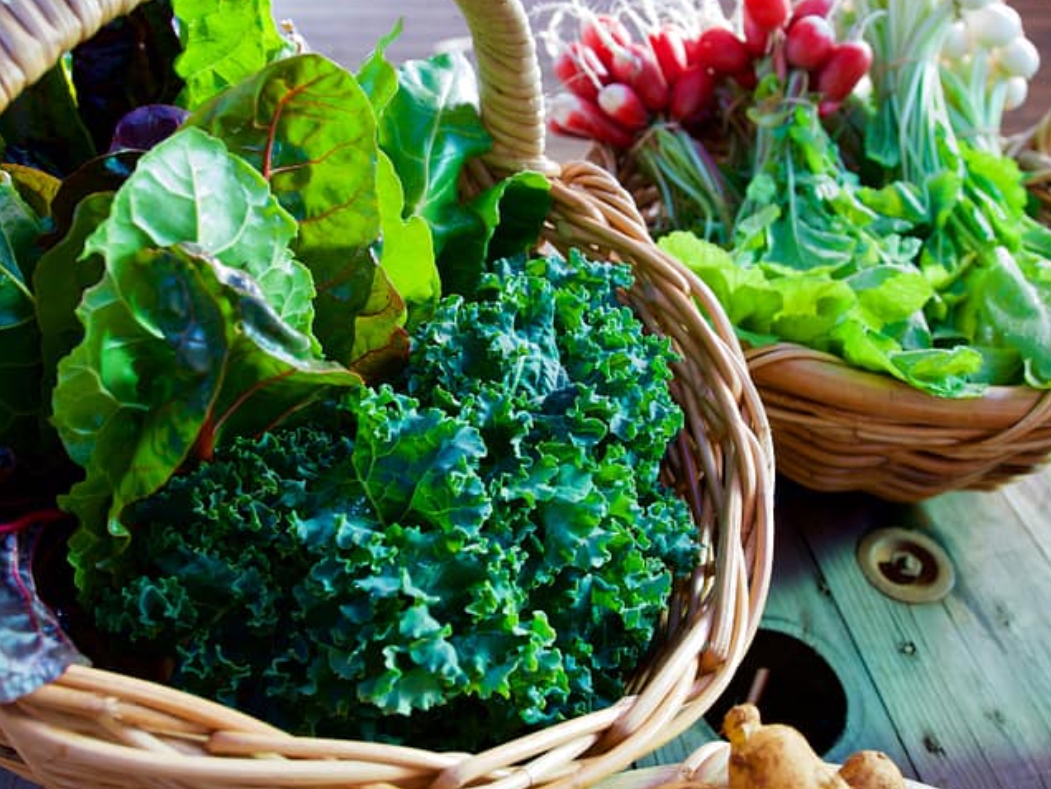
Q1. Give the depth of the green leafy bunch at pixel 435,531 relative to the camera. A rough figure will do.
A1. about 0.52m

